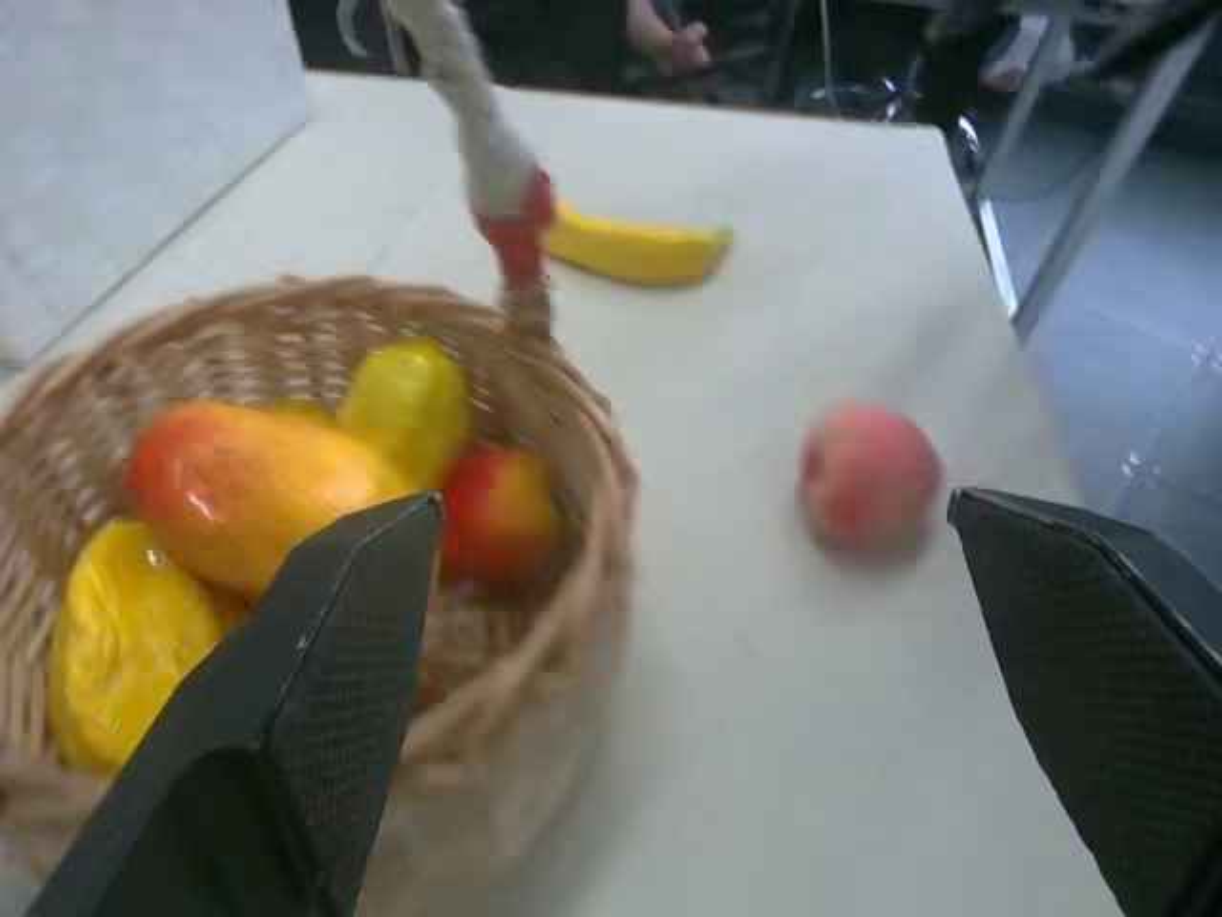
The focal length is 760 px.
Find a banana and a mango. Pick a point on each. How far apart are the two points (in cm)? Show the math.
Banana: pixel (652, 256), depth ~ 46.4 cm
Mango: pixel (231, 482), depth ~ 22.7 cm
Offset across the image ~ 19.3 cm
Depth offset = 46.4 - 22.7 = 23.7 cm
Straight-line distance = sqrt(offset across the image**2 + depth offset**2) = sqrt(19.3**2 + 23.7**2) = 30.6 cm
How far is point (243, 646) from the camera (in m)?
0.063
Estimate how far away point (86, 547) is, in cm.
24.9
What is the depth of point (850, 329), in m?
0.453
